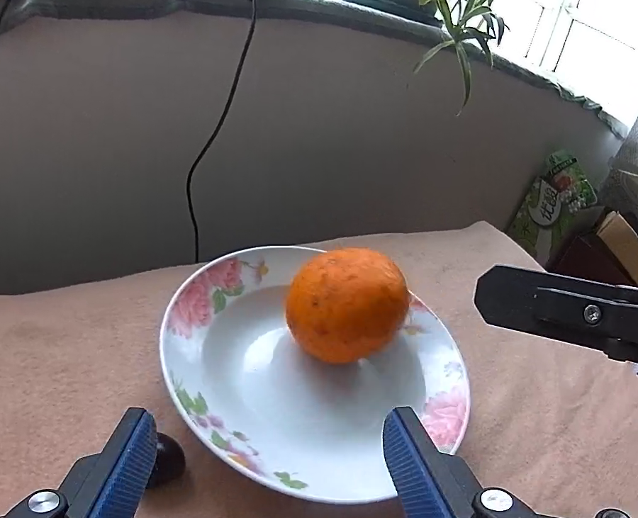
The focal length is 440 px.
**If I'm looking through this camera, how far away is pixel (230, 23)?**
It's about 34.6 cm away.

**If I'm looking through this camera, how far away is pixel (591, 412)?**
It's about 29.6 cm away.

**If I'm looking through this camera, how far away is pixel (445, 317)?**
It's about 34.1 cm away.

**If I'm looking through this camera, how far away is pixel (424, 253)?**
It's about 40.8 cm away.

